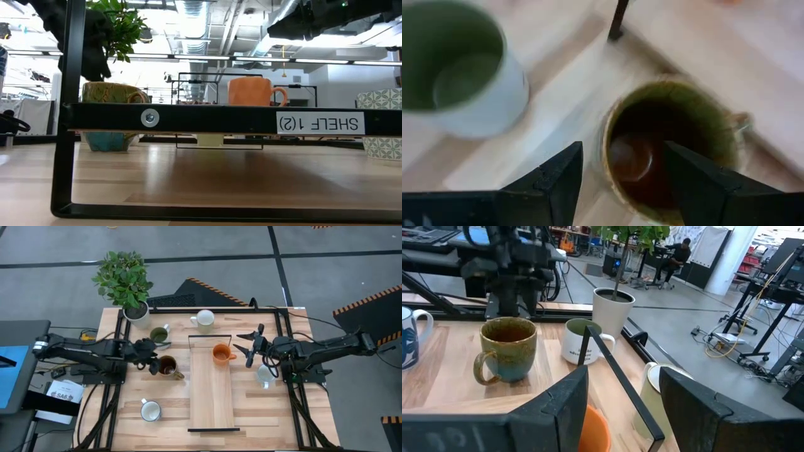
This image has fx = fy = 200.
Query: Is the orange mug at (589, 430) inside 30 cm of the manipulator's finger tips? (yes/no)
Result: Yes
